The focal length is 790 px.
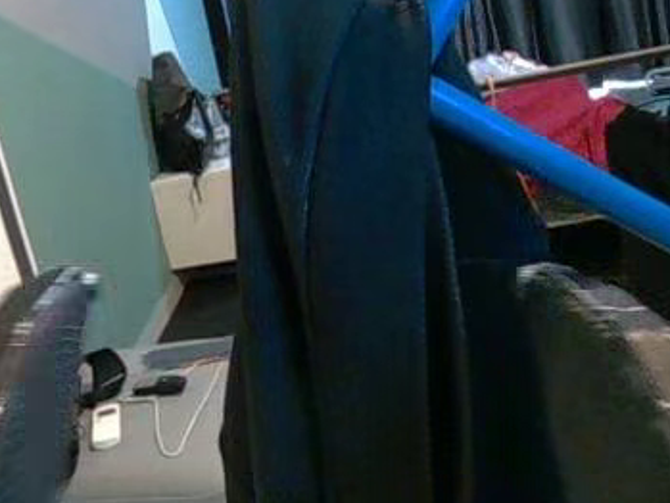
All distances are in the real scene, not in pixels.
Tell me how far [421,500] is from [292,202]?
51 mm

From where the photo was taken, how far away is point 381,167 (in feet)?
0.42

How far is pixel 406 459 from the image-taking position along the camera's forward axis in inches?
4.91

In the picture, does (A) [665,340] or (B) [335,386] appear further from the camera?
(B) [335,386]

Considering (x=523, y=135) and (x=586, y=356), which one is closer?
(x=586, y=356)

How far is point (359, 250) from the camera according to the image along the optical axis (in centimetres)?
12.5

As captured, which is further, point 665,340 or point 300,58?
point 300,58

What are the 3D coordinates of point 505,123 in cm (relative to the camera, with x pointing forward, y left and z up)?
(14.7, -3.1, 2.4)

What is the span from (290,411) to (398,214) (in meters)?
0.04

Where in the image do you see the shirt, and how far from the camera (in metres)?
(354, 313), 0.122 metres

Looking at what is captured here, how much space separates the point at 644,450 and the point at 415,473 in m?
0.05

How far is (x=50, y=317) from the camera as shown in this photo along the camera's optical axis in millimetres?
93

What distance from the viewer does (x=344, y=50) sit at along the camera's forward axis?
0.415ft

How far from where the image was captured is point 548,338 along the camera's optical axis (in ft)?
0.35

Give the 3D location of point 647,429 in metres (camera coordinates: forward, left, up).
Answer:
(0.082, -0.031, -0.017)

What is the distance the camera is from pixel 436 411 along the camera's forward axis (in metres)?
0.12

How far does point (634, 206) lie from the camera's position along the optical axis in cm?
16.0
